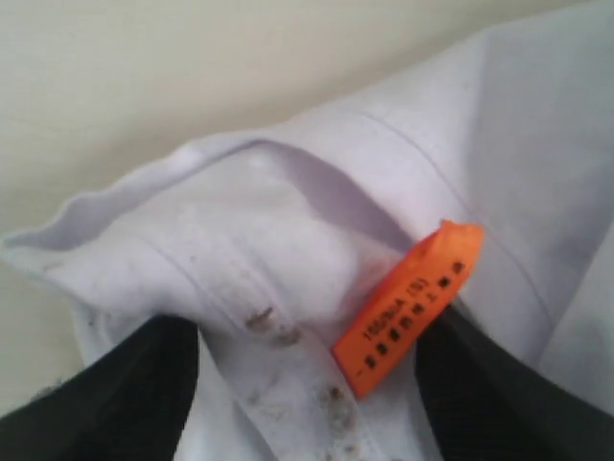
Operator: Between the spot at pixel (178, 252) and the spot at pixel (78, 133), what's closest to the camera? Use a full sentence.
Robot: For the spot at pixel (178, 252) versus the spot at pixel (78, 133), closer to the camera is the spot at pixel (178, 252).
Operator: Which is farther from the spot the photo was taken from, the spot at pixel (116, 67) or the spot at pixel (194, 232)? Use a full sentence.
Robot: Of the spot at pixel (116, 67) and the spot at pixel (194, 232), the one farther from the camera is the spot at pixel (116, 67).
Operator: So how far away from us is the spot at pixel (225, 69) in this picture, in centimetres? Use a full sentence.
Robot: The spot at pixel (225, 69) is at a depth of 14.4 centimetres.
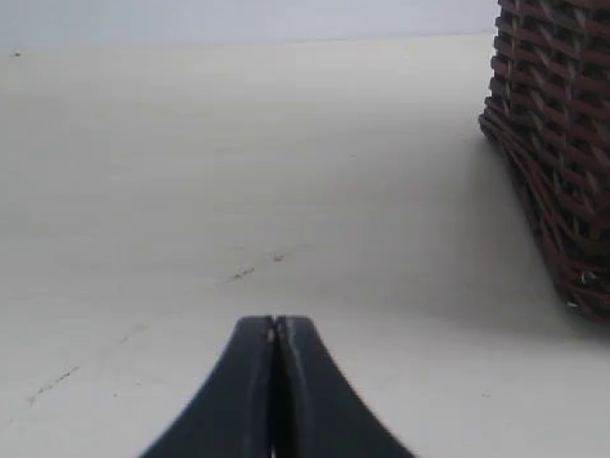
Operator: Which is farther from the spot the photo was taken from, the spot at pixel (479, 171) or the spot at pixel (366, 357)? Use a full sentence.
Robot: Of the spot at pixel (479, 171) and the spot at pixel (366, 357), the one farther from the camera is the spot at pixel (479, 171).
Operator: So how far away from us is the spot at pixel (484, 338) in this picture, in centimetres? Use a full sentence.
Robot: The spot at pixel (484, 338) is at a depth of 33.5 centimetres.
